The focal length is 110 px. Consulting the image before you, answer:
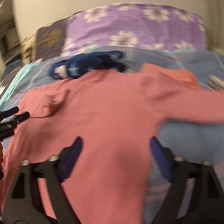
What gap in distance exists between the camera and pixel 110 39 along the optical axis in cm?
76.9

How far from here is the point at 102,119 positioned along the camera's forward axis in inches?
8.38

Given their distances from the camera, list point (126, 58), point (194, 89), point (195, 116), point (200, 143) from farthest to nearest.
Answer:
1. point (126, 58)
2. point (194, 89)
3. point (195, 116)
4. point (200, 143)

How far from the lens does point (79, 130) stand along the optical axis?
20.3cm

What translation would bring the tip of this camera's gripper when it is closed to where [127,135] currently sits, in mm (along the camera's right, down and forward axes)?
(20, 7, 53)

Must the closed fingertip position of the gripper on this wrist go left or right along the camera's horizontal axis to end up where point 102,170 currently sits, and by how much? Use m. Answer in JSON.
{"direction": "left", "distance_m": 0.021}

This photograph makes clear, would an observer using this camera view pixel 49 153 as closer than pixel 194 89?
Yes

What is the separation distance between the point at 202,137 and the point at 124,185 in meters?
0.167

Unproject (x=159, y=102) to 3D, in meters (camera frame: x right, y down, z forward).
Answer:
(0.102, -0.020, 0.214)

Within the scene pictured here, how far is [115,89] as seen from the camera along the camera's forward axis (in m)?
0.272

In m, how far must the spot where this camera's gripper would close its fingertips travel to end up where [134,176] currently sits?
0.069

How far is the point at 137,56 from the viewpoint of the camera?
509 millimetres

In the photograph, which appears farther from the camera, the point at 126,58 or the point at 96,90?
the point at 126,58

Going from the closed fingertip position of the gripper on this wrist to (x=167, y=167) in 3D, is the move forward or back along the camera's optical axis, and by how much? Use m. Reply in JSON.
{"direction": "back", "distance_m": 0.064}

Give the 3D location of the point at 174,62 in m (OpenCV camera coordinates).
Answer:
(0.371, -0.296, 0.507)

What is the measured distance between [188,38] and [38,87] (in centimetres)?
122.5

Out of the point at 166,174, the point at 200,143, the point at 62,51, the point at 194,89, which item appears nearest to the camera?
the point at 166,174

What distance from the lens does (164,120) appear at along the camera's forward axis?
0.606 feet

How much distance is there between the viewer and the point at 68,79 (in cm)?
35.9

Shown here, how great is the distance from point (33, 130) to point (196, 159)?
364 mm

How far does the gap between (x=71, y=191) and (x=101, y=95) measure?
22.6 centimetres

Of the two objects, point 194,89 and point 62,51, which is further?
point 62,51

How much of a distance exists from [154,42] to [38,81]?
92.1cm

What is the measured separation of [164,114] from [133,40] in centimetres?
82.4

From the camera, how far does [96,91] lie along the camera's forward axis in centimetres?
28.1

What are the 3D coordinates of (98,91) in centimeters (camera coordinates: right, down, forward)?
(-3.7, -5.3, 27.7)

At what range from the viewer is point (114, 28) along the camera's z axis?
727 mm
